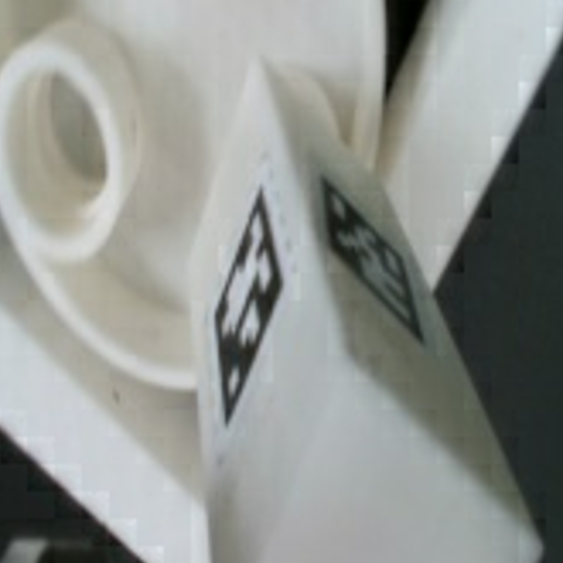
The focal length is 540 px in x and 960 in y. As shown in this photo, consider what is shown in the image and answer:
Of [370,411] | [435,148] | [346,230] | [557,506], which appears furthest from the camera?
[557,506]

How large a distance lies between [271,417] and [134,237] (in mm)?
89

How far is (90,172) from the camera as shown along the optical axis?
16.3cm

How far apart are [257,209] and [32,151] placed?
0.074 meters

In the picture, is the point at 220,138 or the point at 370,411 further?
the point at 220,138

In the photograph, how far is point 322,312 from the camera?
8.2cm

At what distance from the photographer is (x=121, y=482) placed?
6.31 inches

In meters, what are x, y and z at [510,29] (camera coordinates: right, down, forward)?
(0.053, -0.033, 0.124)

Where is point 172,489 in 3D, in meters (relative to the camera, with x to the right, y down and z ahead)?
(-0.032, 0.035, 0.161)

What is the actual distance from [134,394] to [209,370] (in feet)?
0.200

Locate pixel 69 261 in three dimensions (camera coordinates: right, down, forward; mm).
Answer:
(-59, -3, 153)

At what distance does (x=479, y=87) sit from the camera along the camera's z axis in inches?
5.03

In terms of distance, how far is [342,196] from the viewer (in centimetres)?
11.0

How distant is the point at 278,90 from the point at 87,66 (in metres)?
0.048

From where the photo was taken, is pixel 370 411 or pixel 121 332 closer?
pixel 370 411

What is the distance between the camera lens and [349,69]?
0.146m

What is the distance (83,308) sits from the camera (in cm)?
15.1

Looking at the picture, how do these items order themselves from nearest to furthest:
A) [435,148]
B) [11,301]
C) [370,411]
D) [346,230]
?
[370,411] → [346,230] → [435,148] → [11,301]

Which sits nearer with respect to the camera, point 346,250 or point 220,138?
point 346,250

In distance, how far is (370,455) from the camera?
0.078 metres

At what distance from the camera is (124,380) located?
16.5 cm

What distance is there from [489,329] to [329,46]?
0.078 m
